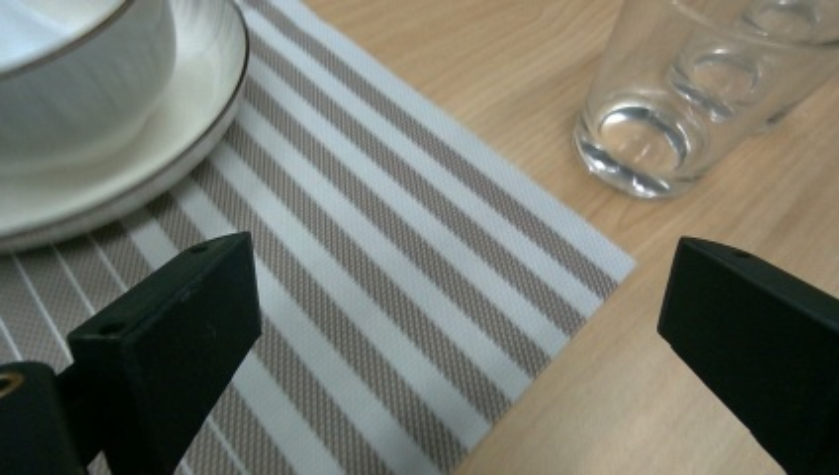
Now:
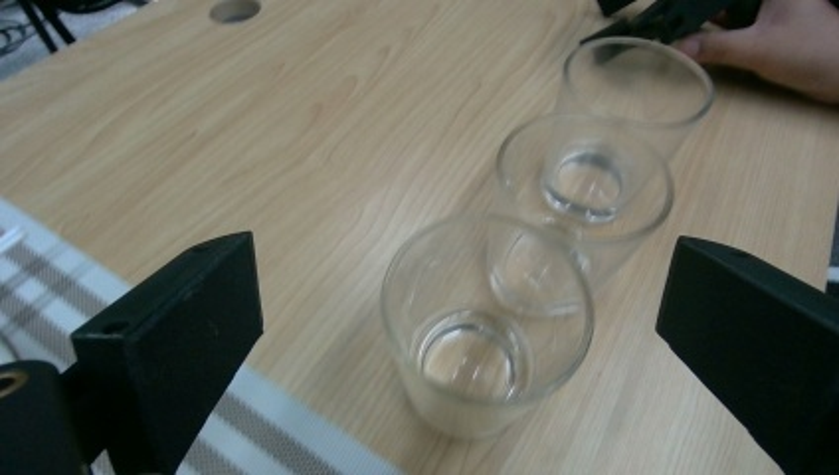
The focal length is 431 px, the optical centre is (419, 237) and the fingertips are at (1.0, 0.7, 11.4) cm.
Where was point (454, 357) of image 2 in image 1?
[626, 131]
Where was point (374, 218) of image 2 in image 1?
[554, 19]
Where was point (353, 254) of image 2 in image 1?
[530, 40]
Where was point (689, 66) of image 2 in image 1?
out of view
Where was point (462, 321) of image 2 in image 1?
[638, 103]
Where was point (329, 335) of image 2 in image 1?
[501, 91]
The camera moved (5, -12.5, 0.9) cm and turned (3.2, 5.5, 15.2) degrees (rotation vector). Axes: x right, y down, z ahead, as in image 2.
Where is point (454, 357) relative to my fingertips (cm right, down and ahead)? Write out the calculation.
Same point in image 1: (626, 131)
Lens distortion: small
With the camera's turn undone = (626, 131) rotated by (-3.2, -5.5, -15.2) degrees = (545, 117)
Disparity in y = 117 − 357 = -240 px
Pixels from centre = 117 − 237 = -120 px
Depth = (focal length × move down − pixels from centre × move ahead) ÷ disparity = (431 × (-12.5) − (-120) × 0.9) ÷ (-240) = (-5387.5 − (-108)) ÷ (-240) = -5279.5 ÷ (-240) = 22.0 cm
Right of the camera = (x − centre x) × depth ÷ focal length = (454 − 419) × 22.0 ÷ 431 = 1.8 cm
Down from the camera = (y − centre y) × depth ÷ focal length = (357 − 237) × 22.0 ÷ 431 = 6.1 cm
From the fingertips = (right, down, depth) − fingertips = (1.8, 6.1, 22.0) − (1.0, 0.7, 11.4) = (0.8, 5.4, 10.6) cm
Between the fingers? no
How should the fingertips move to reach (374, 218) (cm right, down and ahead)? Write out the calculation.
Same point in image 1: (554, 19)
Lens distortion: small
With the camera's turn undone = (554, 19) rotated by (-3.2, -5.5, -15.2) degrees = (452, 31)
Disparity in y = 31 − 218 = -187 px
Pixels from centre = 31 − 237 = -206 px
Depth = (focal length × move down − pixels from centre × move ahead) ÷ disparity = (431 × (-12.5) − (-206) × 0.9) ÷ (-187) = (-5387.5 − (-185.4)) ÷ (-187) = -5202.1 ÷ (-187) = 27.8 cm
Right of the camera = (x − centre x) × depth ÷ focal length = (374 − 419) × 27.8 ÷ 431 = -2.9 cm
Down from the camera = (y − centre y) × depth ÷ focal length = (218 − 237) × 27.8 ÷ 431 = -1.2 cm
From the fingertips = (right, down, depth) − fingertips = (-2.9, -1.2, 27.8) − (1.0, 0.7, 11.4) = (-3.9, -1.9, 16.4) cm
Between the fingers? no
